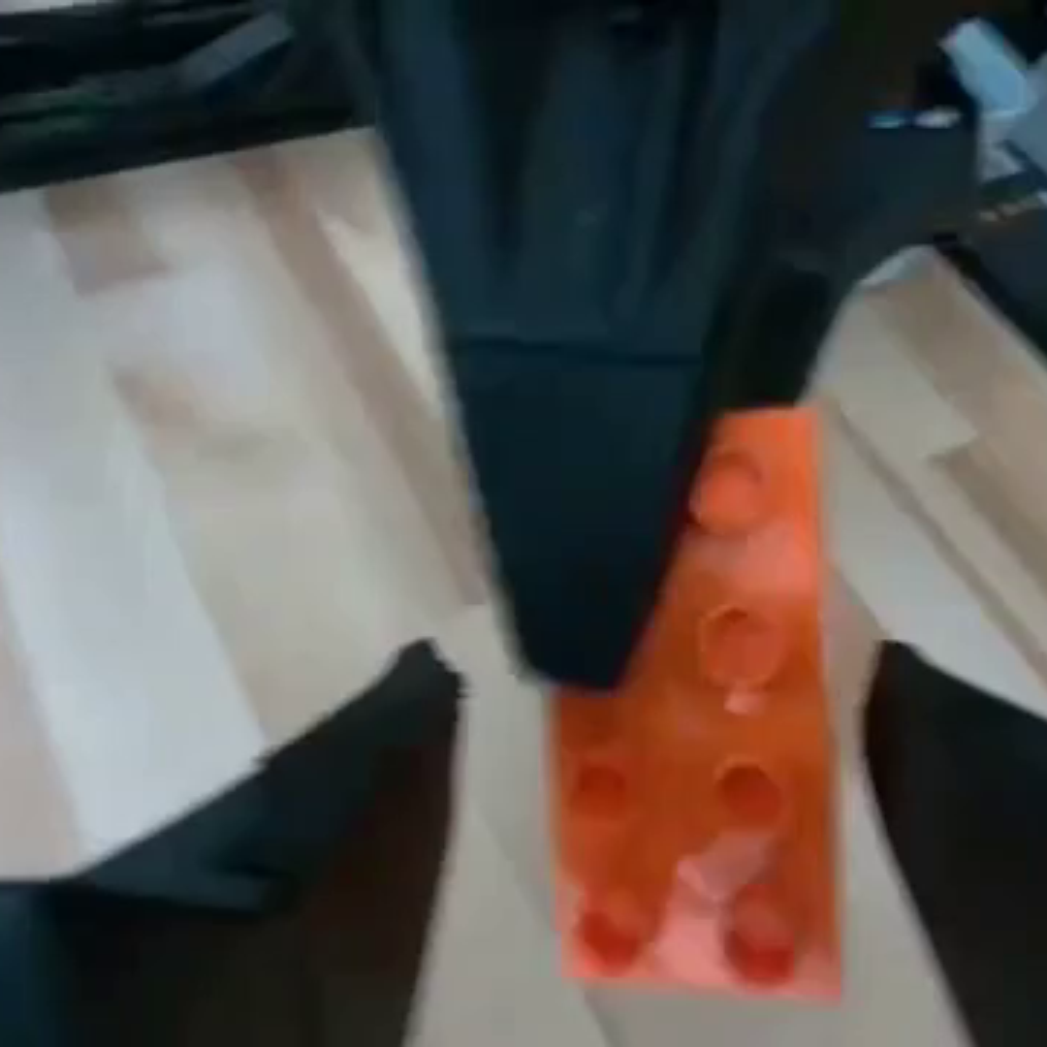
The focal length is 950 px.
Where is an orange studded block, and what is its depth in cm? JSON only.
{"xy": [713, 763], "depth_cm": 9.5}
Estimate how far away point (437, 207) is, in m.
0.088
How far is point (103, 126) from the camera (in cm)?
31.9
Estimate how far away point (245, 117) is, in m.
0.338
